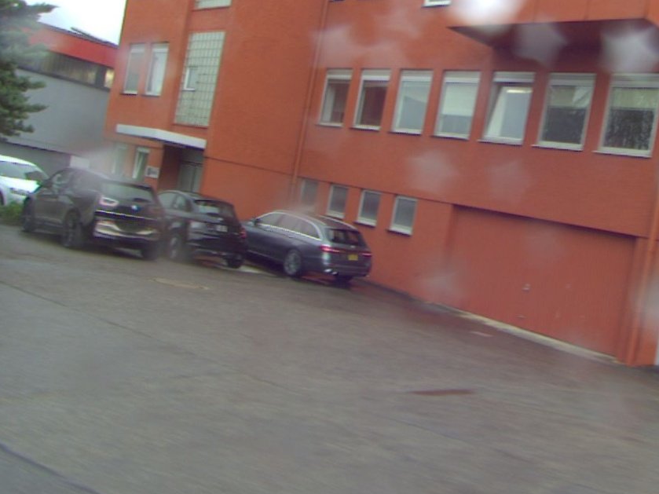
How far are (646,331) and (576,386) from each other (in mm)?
5875

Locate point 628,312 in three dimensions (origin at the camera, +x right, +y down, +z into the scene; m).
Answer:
(6.10, 1.30, 15.10)

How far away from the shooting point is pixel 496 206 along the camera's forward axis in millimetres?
18165

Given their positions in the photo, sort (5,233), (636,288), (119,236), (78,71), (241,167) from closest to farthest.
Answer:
(636,288)
(119,236)
(5,233)
(241,167)
(78,71)

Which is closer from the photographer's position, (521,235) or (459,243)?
(521,235)

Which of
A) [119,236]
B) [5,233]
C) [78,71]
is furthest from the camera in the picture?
[78,71]

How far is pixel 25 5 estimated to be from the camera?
652 inches

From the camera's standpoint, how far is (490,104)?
61.9 feet

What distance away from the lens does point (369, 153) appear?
22.3 metres

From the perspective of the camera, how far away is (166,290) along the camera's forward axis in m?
11.9

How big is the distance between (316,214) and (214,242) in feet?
21.1

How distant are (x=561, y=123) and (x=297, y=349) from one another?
18.0 m

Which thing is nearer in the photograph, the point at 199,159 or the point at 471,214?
the point at 471,214

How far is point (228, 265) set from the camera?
19.3m

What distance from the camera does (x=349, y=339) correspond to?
960 cm

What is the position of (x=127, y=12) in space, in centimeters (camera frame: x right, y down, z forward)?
(-691, -792, 2900)

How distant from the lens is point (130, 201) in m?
16.3

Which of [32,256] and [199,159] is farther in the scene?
[199,159]

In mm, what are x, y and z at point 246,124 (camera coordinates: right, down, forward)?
(-2344, -3491, 23695)

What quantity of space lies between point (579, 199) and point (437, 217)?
14.5 ft

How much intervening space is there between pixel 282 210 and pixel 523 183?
31.0 ft

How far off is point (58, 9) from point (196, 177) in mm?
8760

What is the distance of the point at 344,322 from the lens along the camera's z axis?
39.6 ft
